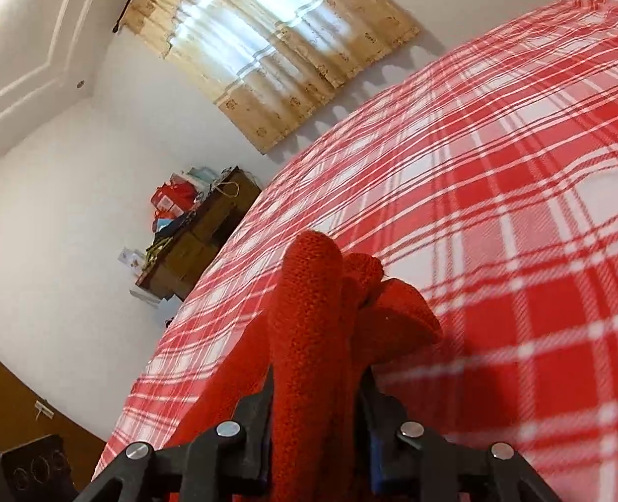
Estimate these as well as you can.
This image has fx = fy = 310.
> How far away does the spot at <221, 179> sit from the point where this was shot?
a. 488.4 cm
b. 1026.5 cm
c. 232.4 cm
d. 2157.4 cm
c. 232.4 cm
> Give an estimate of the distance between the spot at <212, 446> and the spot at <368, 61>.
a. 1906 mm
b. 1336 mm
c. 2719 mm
a. 1906 mm
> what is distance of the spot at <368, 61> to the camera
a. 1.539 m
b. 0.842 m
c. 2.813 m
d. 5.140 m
a. 1.539 m
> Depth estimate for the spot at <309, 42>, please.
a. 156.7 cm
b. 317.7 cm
a. 156.7 cm
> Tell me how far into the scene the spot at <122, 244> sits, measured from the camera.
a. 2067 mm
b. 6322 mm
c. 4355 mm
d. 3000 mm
a. 2067 mm
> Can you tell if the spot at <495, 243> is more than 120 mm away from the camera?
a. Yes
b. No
a. Yes
